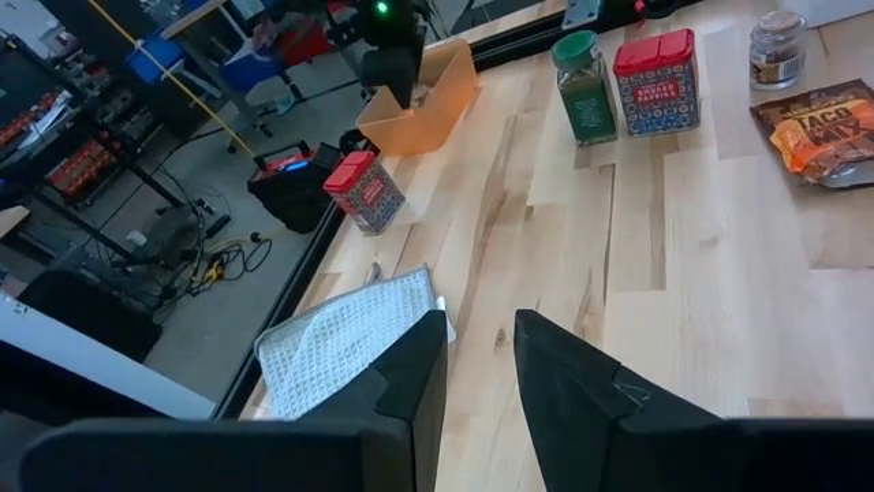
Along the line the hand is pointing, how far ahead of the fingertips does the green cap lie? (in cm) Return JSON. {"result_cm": 35.7}
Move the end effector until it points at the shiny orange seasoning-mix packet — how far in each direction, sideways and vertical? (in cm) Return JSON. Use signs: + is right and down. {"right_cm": 29.4, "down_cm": -3.1}
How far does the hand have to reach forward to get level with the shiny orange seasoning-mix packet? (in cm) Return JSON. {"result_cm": 27.3}
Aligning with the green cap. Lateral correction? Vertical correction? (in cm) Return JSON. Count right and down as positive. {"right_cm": 11.5, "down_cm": -9.2}
